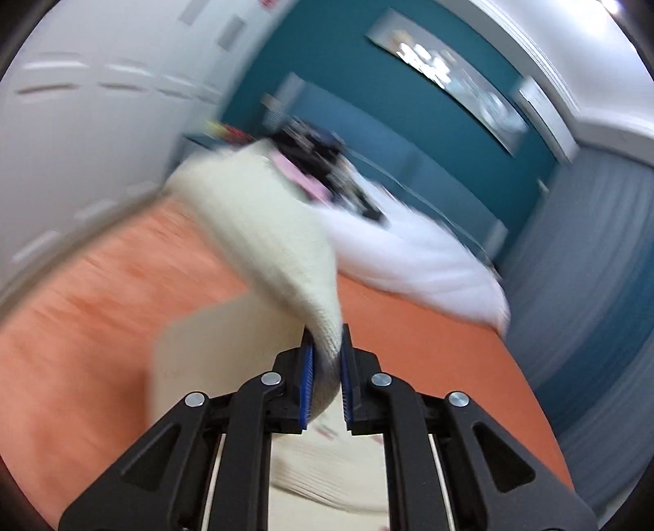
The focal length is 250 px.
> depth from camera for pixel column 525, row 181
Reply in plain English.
It's about 160.5 cm away.
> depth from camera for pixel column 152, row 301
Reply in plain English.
It's about 32.1 cm away.
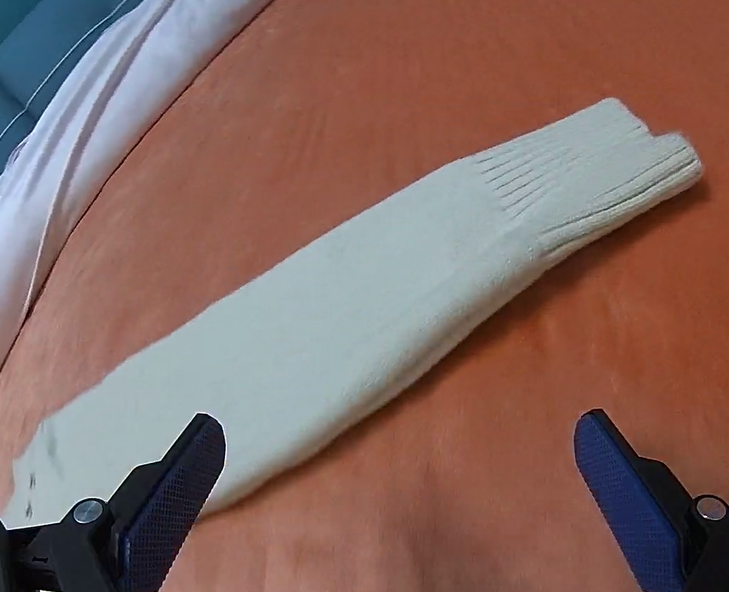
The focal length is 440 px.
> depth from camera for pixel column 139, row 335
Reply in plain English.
It's about 34.7 cm away.
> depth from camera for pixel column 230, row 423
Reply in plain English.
It's about 20.7 cm away.
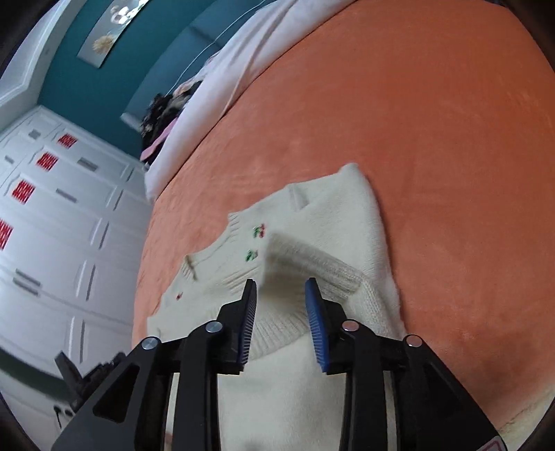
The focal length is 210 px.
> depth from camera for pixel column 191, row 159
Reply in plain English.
It's about 79.6 cm away.
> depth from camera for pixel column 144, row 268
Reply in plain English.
It's about 67.5 cm away.
